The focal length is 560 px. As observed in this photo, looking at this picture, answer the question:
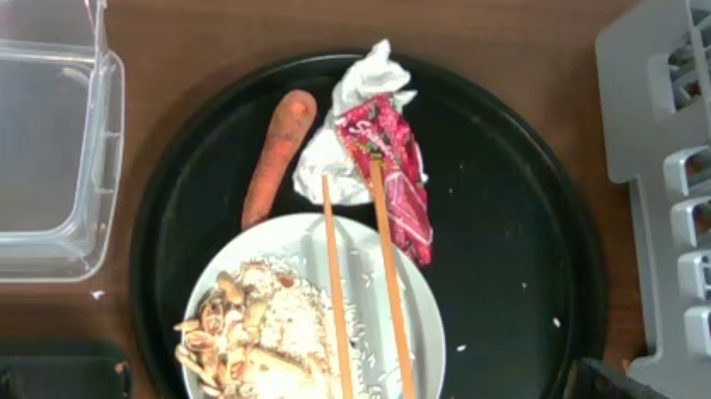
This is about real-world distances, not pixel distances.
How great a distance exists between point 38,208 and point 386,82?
0.29 m

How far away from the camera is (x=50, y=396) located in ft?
1.14

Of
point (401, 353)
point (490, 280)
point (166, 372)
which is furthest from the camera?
point (490, 280)

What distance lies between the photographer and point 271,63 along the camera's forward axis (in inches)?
17.78

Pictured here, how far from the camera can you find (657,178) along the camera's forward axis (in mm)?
471

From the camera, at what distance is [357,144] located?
0.45 meters

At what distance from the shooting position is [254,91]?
1.466ft

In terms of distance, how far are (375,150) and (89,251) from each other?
22.8cm

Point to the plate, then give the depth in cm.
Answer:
(415, 335), 41.5 cm

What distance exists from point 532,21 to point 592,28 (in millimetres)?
66

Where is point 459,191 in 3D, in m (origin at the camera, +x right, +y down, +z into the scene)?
(0.086, -0.007, 0.476)

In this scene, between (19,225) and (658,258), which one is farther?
(658,258)

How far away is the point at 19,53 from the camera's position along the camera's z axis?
0.42 metres

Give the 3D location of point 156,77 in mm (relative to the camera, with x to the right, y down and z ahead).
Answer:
(-167, -102, 447)

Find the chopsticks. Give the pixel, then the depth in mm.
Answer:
[340, 312], 406 mm

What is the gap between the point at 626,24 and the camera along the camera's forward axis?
536 mm

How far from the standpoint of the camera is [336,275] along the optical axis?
41.2 cm

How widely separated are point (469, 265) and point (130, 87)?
31.2 cm
